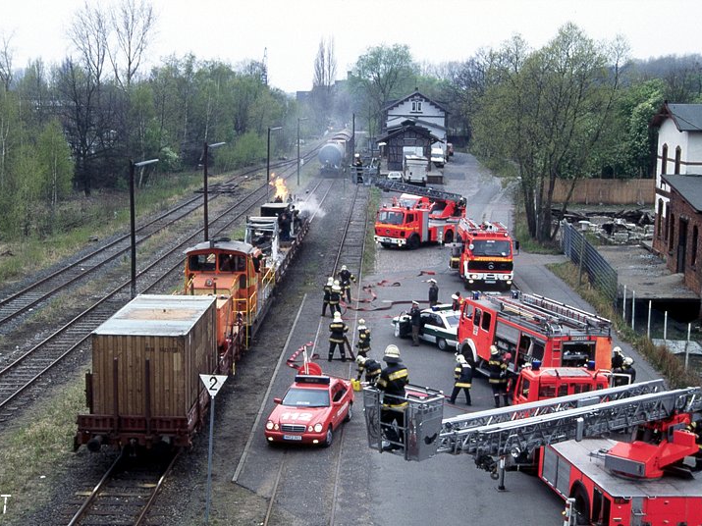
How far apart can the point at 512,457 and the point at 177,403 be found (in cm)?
642

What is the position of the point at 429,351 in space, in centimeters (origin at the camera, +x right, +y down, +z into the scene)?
(238, 269, 2849)

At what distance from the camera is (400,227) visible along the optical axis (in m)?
46.7

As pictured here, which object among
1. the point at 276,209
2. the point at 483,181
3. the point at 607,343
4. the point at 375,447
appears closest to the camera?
the point at 375,447

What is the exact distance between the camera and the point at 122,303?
111 feet

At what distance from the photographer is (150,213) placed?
192 feet

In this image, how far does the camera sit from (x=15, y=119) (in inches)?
2160

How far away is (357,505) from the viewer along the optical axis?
16.9m

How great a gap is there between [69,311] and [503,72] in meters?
30.6

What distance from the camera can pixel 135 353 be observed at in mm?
17639

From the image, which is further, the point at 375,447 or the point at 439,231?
the point at 439,231

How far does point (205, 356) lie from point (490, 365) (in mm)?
6956

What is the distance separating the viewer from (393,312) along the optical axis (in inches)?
1326

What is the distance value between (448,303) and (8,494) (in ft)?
68.9

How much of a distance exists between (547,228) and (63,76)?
43.5 m

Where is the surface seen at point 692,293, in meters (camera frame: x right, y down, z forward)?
(13.08, 1.18, 36.04)

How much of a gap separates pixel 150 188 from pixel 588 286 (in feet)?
137

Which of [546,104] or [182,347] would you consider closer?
[182,347]

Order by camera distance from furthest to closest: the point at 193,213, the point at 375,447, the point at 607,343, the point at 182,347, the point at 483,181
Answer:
1. the point at 483,181
2. the point at 193,213
3. the point at 607,343
4. the point at 182,347
5. the point at 375,447

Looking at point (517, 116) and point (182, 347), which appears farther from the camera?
point (517, 116)

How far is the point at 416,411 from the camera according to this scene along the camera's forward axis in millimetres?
12782

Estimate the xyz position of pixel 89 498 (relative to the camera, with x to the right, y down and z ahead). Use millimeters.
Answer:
(-4586, 4130, 16529)

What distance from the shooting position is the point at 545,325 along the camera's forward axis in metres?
22.4
